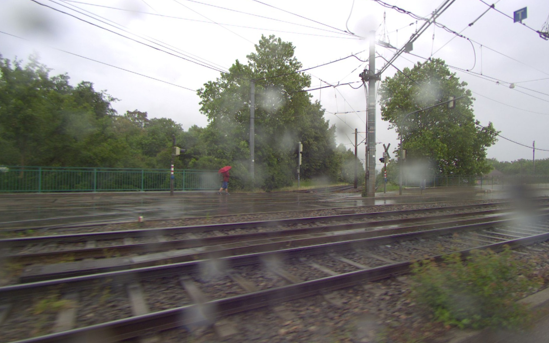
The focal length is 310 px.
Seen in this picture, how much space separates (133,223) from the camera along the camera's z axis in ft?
25.2

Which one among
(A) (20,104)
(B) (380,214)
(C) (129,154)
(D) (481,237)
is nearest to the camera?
(D) (481,237)

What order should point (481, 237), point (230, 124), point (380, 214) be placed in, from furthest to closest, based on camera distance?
point (230, 124) > point (380, 214) > point (481, 237)

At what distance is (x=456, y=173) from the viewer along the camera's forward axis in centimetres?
3514

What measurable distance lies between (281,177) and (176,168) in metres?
10.3

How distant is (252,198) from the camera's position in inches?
936

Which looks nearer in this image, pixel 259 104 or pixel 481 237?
pixel 481 237

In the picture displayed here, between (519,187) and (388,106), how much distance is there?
16.3m

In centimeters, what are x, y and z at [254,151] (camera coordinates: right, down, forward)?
(-164, -156, 2486)

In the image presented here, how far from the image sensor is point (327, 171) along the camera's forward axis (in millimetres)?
48677

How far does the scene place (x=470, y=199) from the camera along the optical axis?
615 inches

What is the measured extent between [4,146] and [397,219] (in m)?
22.8

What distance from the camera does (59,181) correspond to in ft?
64.8

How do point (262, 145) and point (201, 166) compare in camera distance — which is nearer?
point (201, 166)

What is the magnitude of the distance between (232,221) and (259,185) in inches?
659

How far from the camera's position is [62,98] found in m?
17.4

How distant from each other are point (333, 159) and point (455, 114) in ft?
67.1

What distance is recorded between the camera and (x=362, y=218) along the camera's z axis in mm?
9996

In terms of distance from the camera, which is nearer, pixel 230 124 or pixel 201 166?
pixel 201 166

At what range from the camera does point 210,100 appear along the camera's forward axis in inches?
1037

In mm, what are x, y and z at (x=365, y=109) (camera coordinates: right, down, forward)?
(5984, -3897, 20053)

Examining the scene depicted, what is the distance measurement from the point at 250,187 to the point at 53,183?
40.4 ft

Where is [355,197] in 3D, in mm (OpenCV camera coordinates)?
(4739, 1476, 17854)
